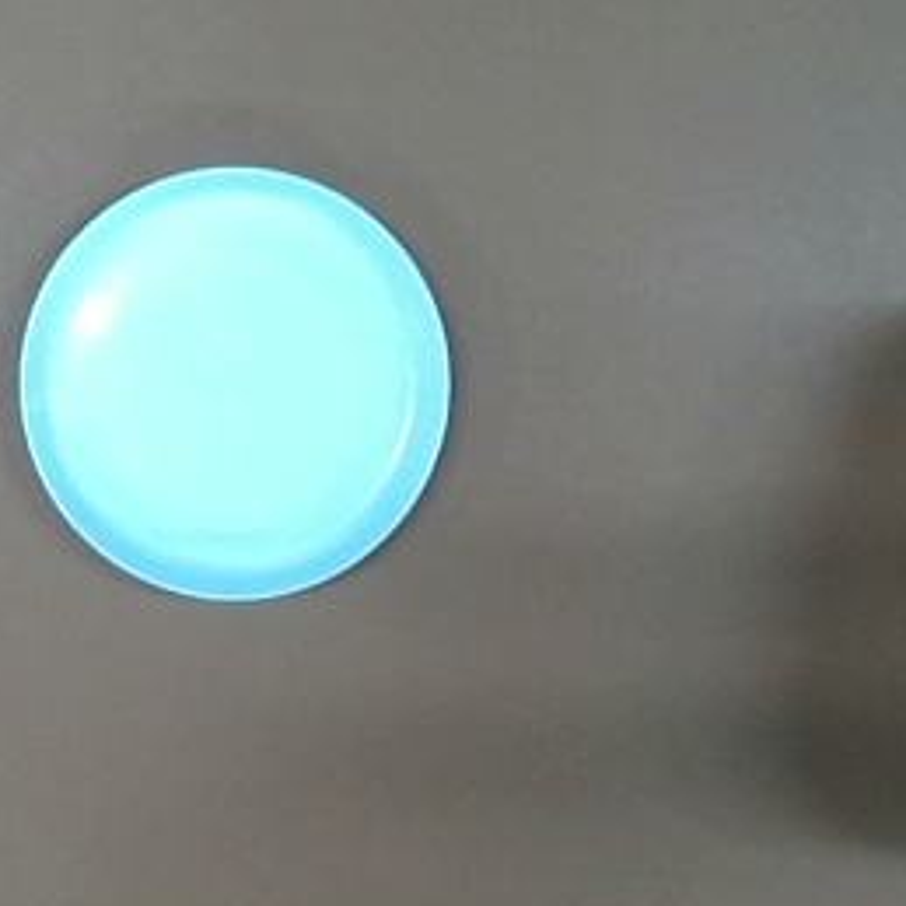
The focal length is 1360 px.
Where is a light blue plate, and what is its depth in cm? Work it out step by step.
Location: (232, 365)
Endpoints: (236, 169), (236, 599)
Size in the image = 599 − 169 = 430 px
Physical size ≈ 18.6 cm
Distance from the camera = focal length × physical size ÷ size in the image = 1360 × 18.6 ÷ 430 = 58.8 cm
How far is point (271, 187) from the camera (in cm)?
57.9
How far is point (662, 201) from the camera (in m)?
0.600
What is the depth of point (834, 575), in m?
0.627
